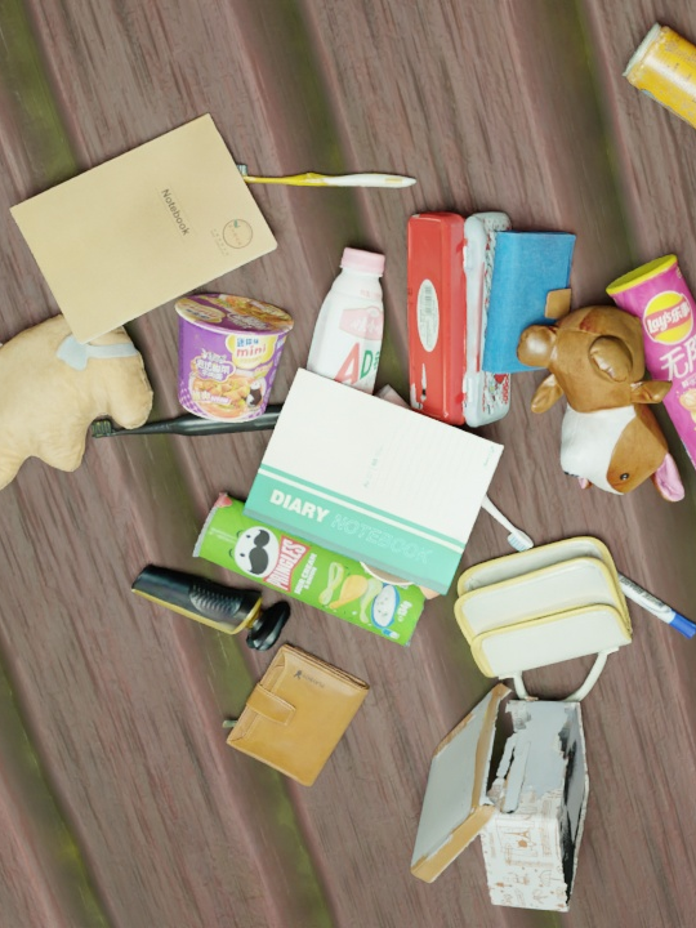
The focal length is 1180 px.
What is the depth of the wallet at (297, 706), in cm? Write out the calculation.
Edges: (325, 661), (263, 764)
Real size ≈ 12.8 cm
Size in pixels = √((325 − 263)² + (764 − 661)²) = 120 px
Depth = focal length × real size / size in pixels = 1180 × 12.8 / 120 = 125.9 cm
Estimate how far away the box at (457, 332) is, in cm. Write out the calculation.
Edges: (458, 213), (458, 426)
Real size ≈ 20.4 cm
Size in pixels = 426 − 213 = 213 px
Depth = focal length × real size / size in pixels = 1180 × 20.4 / 213 = 113.0 cm
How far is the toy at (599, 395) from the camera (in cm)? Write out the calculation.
Edges: (567, 289), (672, 502)
Real size ≈ 22.2 cm
Size in pixels = √((672 − 567)² + (502 − 289)²) = 237 px
Depth = focal length × real size / size in pixels = 1180 × 22.2 / 237 = 110.5 cm
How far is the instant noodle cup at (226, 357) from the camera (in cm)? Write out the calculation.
Edges: (234, 295), (234, 422)
Real size ≈ 12.3 cm
Size in pixels = 422 − 295 = 127 px
Depth = focal length × real size / size in pixels = 1180 × 12.3 / 127 = 114.3 cm
